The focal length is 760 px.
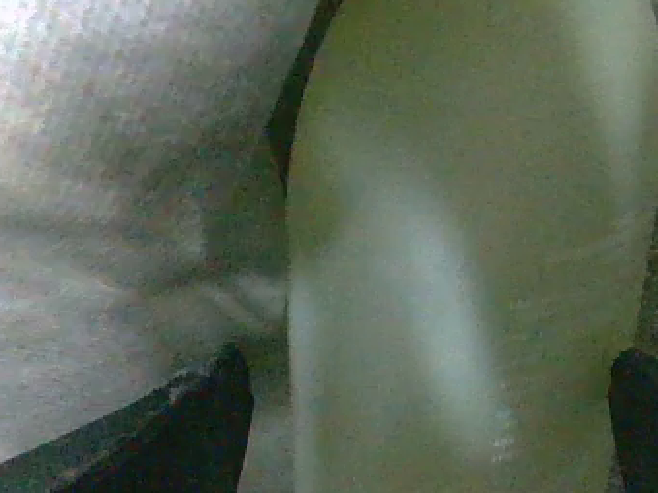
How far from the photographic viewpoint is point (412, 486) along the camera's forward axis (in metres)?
0.133

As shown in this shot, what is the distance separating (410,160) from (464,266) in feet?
0.062

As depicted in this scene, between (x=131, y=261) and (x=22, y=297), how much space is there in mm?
18

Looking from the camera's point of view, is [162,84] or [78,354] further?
[78,354]

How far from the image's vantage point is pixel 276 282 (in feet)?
0.476

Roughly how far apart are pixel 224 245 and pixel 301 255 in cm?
1.5

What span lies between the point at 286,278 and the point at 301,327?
12mm

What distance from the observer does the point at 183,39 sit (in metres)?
0.103

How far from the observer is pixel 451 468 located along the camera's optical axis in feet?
0.428

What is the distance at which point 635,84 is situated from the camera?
11.6 cm

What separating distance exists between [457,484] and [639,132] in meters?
0.069

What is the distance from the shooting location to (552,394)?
129 millimetres

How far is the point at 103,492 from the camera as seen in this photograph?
8.5cm

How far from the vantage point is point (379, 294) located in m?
0.123

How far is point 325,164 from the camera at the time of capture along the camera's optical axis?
122mm

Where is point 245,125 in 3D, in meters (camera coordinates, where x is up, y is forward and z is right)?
(0.019, 0.120, -0.012)

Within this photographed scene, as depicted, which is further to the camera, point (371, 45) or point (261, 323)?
point (261, 323)

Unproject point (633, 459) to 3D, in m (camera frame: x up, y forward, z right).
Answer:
(-0.035, 0.119, 0.050)

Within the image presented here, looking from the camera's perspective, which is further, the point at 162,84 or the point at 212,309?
the point at 212,309

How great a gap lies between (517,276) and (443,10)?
0.140 feet

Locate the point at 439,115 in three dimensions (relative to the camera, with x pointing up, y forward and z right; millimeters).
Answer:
(20, 114, 17)
